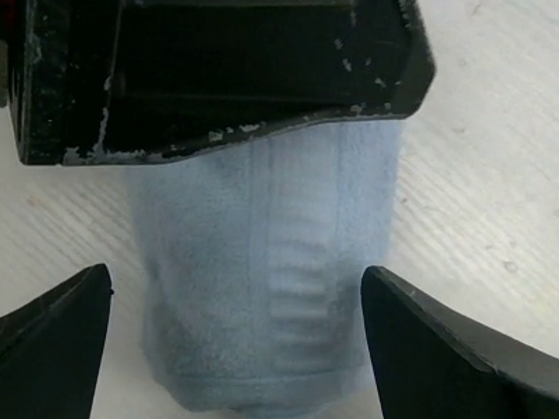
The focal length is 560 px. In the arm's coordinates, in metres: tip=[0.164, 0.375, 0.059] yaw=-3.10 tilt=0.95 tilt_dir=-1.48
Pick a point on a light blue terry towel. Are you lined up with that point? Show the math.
Light blue terry towel: pixel (261, 233)
Going straight down, the gripper lands at: (234, 280)
Gap right in the picture ~ 0.008 m
Gap up in the picture ~ 0.013 m
Picture right, in the arm's axes = (cos(yaw), sin(yaw)) = (cos(-3.10), sin(-3.10)) = (-0.999, -0.042)
Picture up, in the arm's axes = (-sin(yaw), cos(yaw)) = (0.042, -0.999)
Move = gap right * picture right + gap up * picture up = 0.008 * (-0.999, -0.042) + 0.013 * (0.042, -0.999) = (-0.007, -0.013) m
Goal = tip + move = (0.164, 0.375) + (-0.007, -0.013) = (0.157, 0.362) m
Length of the move = sqrt((-0.007)**2 + (-0.013)**2) = 0.015 m
Lined up (within 0.02 m)? 0.015 < 0.02, so yes
